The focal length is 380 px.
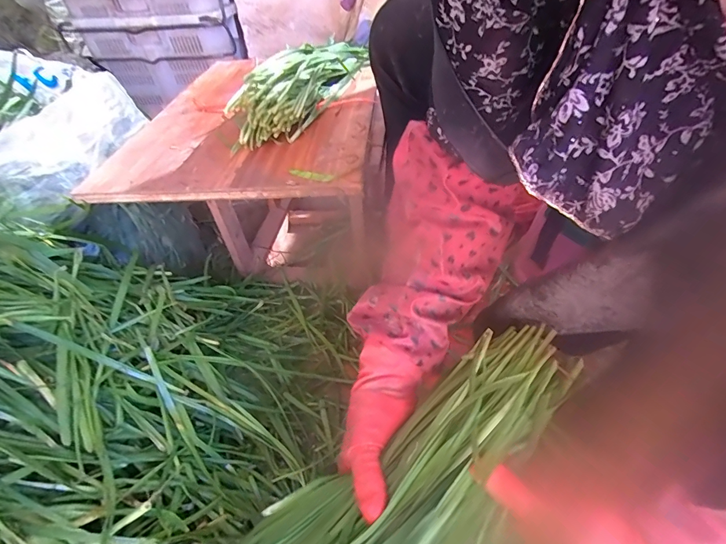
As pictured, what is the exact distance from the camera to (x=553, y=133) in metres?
0.201

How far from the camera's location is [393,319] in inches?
13.98

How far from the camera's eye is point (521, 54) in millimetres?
245

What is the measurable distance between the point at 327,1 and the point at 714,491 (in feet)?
3.905

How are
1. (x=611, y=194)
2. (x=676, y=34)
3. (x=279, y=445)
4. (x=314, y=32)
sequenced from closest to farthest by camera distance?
(x=676, y=34) < (x=611, y=194) < (x=279, y=445) < (x=314, y=32)

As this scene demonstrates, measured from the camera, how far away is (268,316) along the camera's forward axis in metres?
0.658

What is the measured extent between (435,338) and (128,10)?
1.150 meters

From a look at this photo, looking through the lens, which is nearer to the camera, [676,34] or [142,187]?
[676,34]

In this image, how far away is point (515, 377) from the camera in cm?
31.8

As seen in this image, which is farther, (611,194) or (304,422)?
(304,422)

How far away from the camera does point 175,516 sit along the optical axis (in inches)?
14.32

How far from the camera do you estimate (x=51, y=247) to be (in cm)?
46.0

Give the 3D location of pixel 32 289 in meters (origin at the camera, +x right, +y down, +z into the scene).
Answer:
(-0.374, 0.019, 0.427)

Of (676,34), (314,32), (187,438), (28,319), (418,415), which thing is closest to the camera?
(676,34)

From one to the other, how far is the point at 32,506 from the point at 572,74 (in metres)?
0.480

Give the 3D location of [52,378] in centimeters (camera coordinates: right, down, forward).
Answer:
(-31.0, 10.7, 37.7)

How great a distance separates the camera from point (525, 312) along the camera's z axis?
0.372 meters

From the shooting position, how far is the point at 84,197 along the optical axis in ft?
1.584

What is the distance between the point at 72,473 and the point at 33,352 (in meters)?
0.145

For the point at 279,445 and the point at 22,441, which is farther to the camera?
the point at 279,445

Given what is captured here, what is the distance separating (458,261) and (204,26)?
1.072 m

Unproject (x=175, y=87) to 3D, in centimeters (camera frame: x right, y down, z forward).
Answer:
(-59.3, -58.4, 119.1)

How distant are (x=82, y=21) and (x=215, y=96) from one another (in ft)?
1.625
